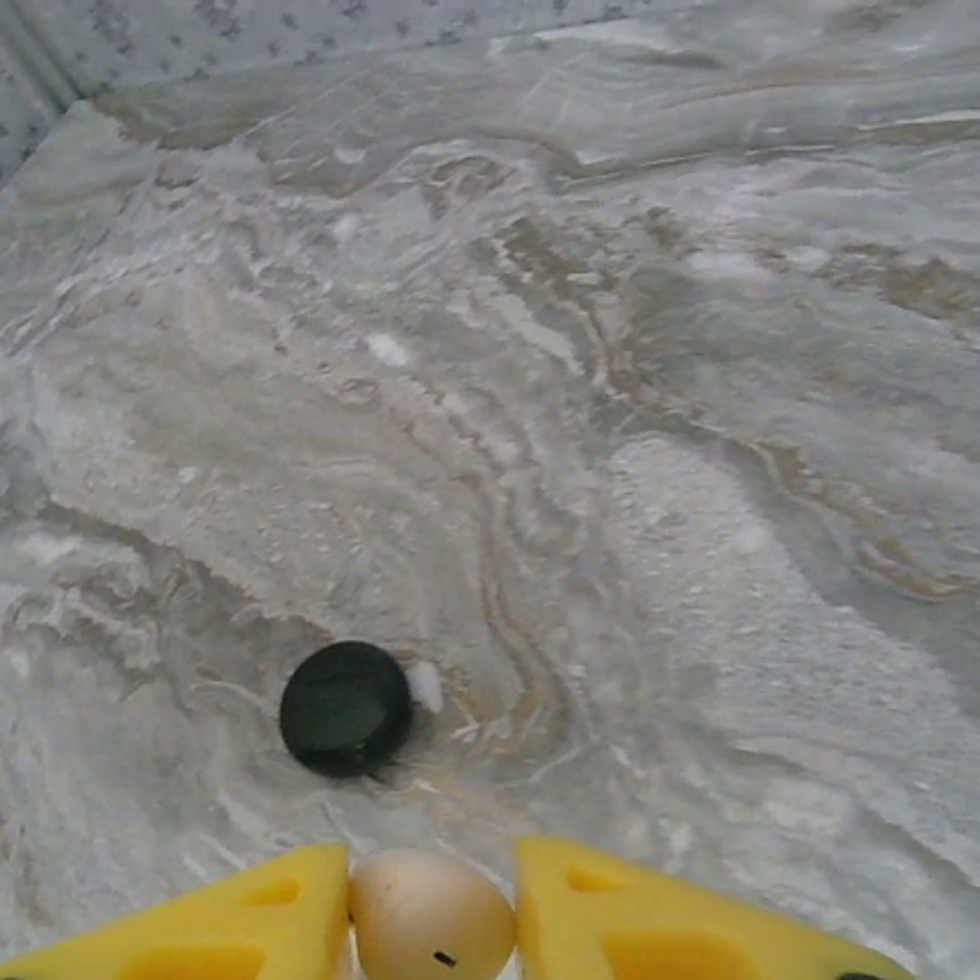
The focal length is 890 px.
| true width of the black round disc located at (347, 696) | 4.8 cm. |
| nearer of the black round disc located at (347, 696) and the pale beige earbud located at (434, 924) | The pale beige earbud. |
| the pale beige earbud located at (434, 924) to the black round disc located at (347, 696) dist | 22.7 cm. |
